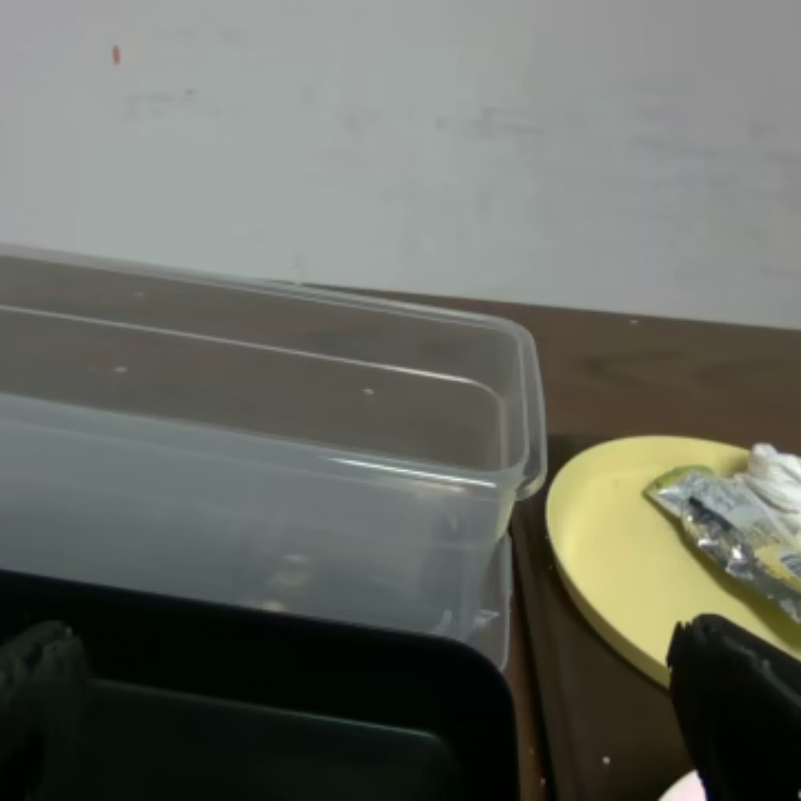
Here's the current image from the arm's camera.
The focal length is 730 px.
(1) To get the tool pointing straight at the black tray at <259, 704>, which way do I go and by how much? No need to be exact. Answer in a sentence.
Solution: Lining up the fingers on the black tray at <259, 704> means moving them 0.04 metres left and 0.15 metres down.
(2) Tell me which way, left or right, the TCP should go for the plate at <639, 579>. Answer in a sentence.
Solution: To grasp the plate, the jaws have to slide right.
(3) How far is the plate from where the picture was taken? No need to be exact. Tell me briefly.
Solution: From the lens, the plate is about 0.34 metres away.
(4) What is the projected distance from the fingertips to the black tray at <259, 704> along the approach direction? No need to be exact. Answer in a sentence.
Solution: The approach depth from the fingertips to the black tray at <259, 704> is about 0.12 metres.
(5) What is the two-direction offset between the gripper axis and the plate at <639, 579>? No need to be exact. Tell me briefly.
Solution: The gripper should go 0.12 metres right and 0.15 metres down.
